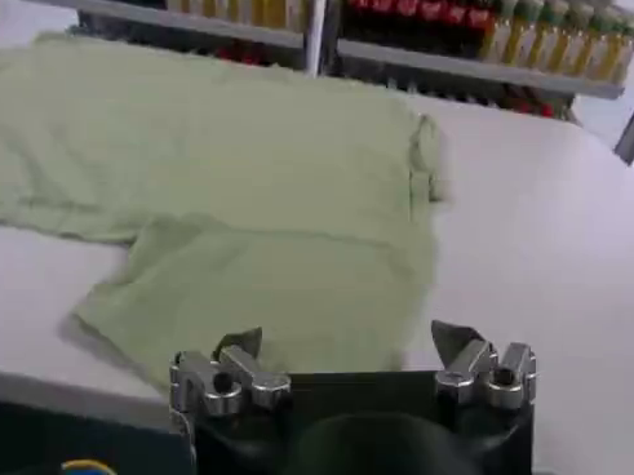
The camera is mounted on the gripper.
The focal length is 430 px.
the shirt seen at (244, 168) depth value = 15.5 in
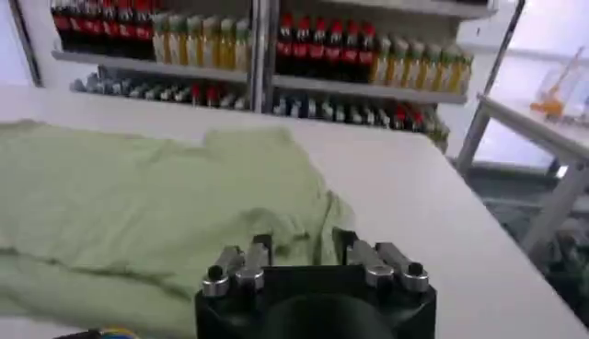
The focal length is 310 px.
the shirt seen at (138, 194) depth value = 15.7 in
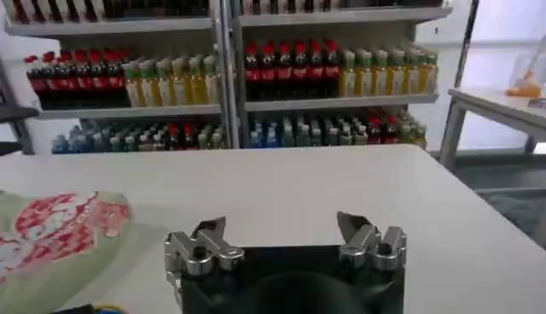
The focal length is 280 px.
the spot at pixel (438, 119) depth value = 72.7 in
